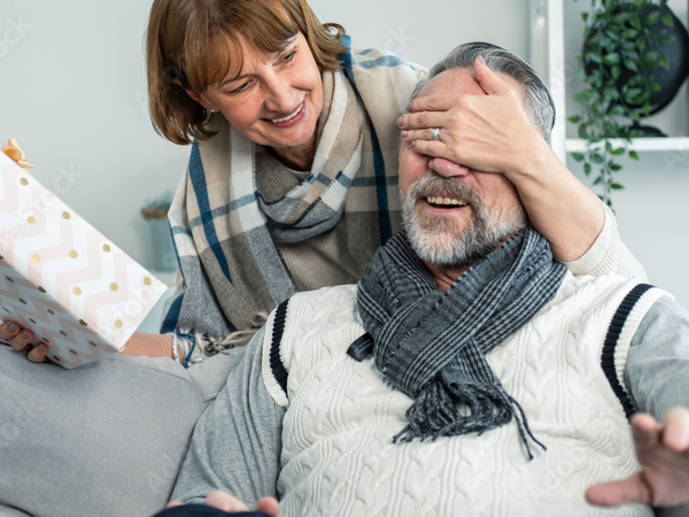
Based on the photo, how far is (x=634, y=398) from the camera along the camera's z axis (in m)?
1.08

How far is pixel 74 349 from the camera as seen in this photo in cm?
113

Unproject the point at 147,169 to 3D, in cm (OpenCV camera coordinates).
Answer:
(-57, -26, 239)

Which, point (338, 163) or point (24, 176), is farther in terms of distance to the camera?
point (338, 163)

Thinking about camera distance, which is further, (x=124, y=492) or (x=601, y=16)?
(x=601, y=16)

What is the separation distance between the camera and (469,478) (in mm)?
1019

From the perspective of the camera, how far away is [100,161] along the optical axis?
2373 millimetres

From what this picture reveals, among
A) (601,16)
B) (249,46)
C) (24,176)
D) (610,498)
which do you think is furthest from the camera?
(601,16)

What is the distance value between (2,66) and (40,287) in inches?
61.9

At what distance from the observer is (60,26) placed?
2.32m

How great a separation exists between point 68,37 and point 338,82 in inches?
44.3

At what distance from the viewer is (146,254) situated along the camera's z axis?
2389 mm

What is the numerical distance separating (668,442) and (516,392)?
43cm

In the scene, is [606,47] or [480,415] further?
[606,47]

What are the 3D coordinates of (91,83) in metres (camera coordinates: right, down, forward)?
(-0.73, -0.50, 2.34)

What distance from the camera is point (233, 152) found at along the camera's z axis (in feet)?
5.35

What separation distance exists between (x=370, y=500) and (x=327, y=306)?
0.38 metres

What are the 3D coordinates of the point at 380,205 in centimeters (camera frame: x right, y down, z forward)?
(7, -10, 160)

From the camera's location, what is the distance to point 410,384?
3.67 ft

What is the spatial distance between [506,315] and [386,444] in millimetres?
244

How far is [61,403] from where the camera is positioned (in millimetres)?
1182

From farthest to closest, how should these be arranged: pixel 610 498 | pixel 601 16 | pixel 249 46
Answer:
pixel 601 16 → pixel 249 46 → pixel 610 498

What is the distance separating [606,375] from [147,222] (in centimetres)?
158
